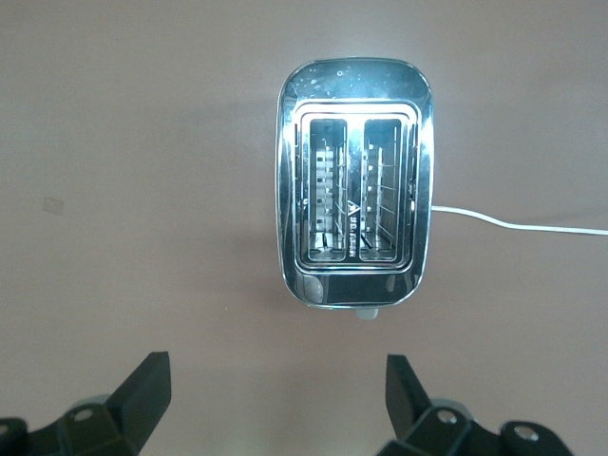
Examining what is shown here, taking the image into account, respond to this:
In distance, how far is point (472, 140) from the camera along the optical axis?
1.738 ft

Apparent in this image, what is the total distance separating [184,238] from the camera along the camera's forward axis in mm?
559

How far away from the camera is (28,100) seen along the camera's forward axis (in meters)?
0.526

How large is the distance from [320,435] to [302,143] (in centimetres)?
50.2

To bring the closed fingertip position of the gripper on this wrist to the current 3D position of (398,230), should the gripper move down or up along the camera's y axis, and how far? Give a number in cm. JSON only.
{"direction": "up", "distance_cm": 5.9}

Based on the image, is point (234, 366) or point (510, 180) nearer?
point (510, 180)

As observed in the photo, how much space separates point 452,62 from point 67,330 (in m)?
0.713

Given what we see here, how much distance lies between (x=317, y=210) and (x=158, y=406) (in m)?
0.276

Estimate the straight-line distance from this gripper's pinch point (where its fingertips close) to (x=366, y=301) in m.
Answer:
0.228

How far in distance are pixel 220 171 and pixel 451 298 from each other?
40.3 cm

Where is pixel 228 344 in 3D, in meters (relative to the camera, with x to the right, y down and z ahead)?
(-0.125, 0.184, 0.588)

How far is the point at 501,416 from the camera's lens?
1.984ft

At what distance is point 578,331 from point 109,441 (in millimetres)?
690

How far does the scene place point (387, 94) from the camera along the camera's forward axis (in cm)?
34.5

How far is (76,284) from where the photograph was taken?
0.572 meters

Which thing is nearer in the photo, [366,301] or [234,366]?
[366,301]

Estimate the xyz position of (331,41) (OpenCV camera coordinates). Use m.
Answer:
(0.034, -0.262, 0.509)

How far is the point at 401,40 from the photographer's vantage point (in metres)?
0.508

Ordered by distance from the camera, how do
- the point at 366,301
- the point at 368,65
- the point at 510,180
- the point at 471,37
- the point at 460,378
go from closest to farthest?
the point at 368,65
the point at 366,301
the point at 471,37
the point at 510,180
the point at 460,378

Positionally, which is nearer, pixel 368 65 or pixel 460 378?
pixel 368 65

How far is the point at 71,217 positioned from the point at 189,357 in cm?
28.4

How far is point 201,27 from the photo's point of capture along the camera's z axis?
508 millimetres

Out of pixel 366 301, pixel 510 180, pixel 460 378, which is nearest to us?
pixel 366 301

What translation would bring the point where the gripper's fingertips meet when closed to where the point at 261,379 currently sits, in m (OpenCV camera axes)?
(-0.062, 0.185, 0.434)

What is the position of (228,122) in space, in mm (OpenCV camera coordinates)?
(-112, -155, 529)

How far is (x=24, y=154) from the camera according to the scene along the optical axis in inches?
21.21

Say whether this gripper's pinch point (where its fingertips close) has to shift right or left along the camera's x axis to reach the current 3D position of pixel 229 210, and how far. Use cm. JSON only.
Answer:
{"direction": "left", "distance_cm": 10.4}
